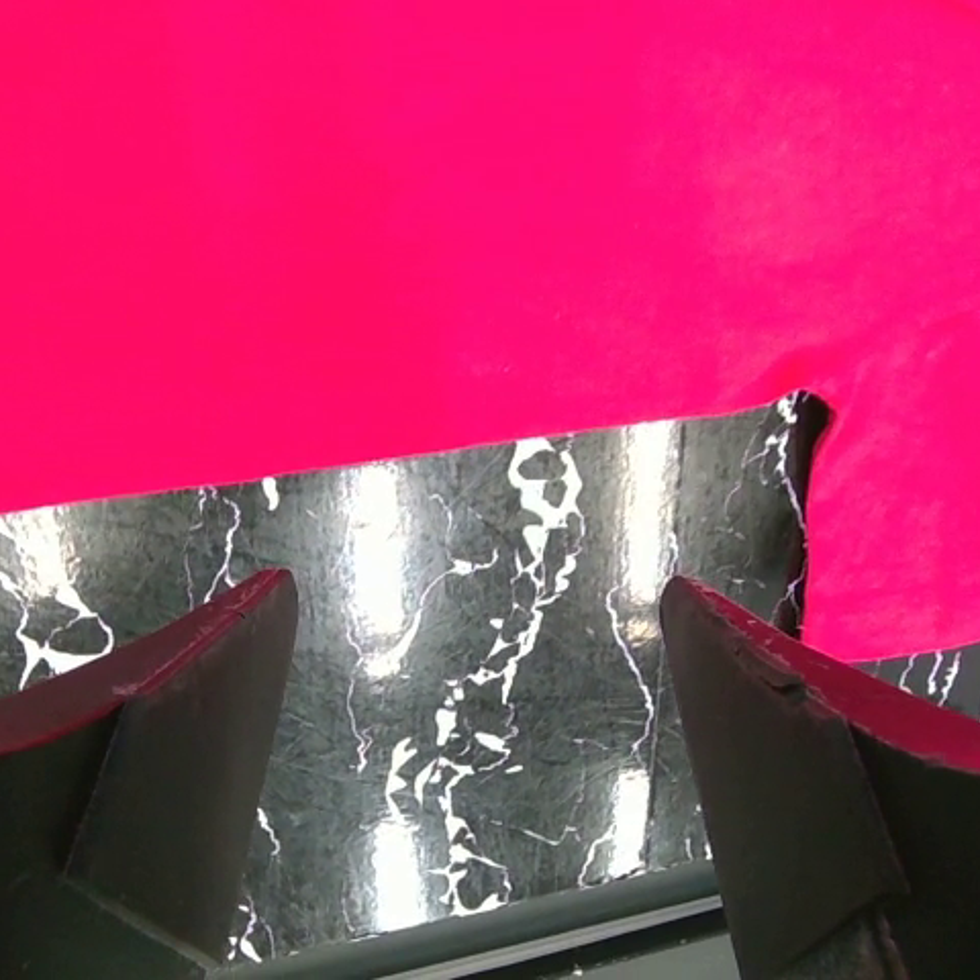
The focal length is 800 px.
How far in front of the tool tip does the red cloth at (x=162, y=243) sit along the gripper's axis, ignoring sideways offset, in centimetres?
10.9 centimetres
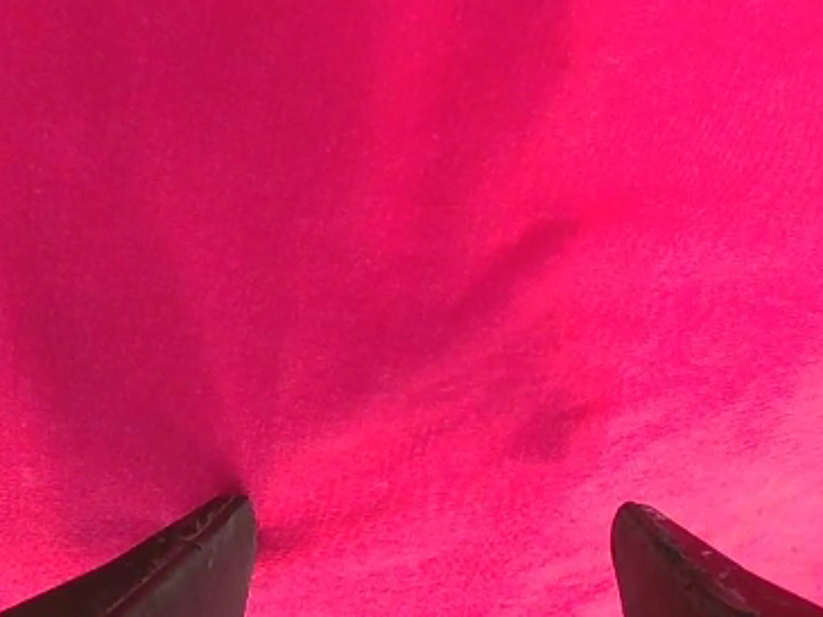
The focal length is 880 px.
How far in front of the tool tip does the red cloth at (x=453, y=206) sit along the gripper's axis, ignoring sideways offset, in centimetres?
2.2 centimetres
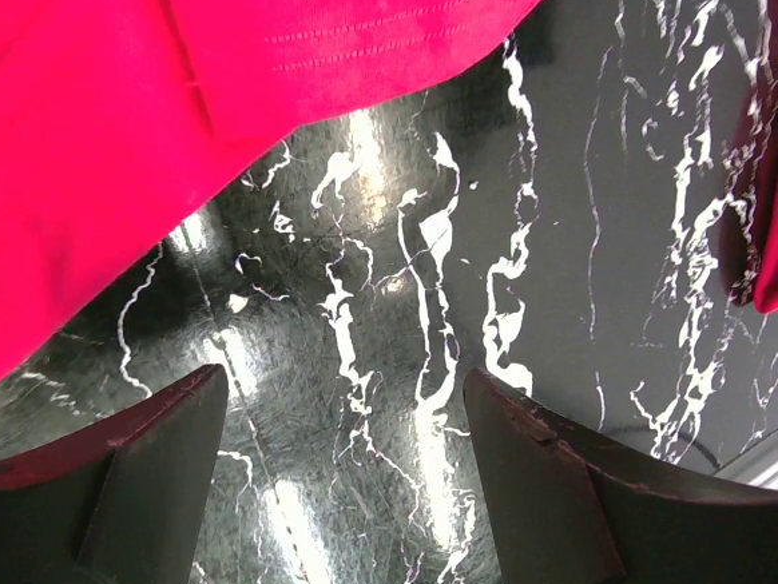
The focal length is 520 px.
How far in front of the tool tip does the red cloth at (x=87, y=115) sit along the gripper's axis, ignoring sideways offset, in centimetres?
3.8 centimetres
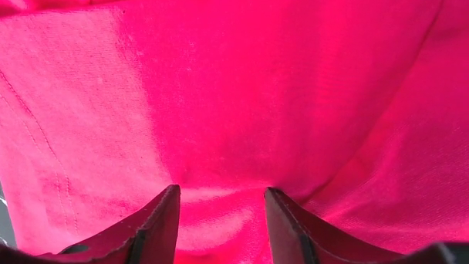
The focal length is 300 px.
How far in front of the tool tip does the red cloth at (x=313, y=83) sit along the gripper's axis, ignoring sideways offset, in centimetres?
0.8 centimetres
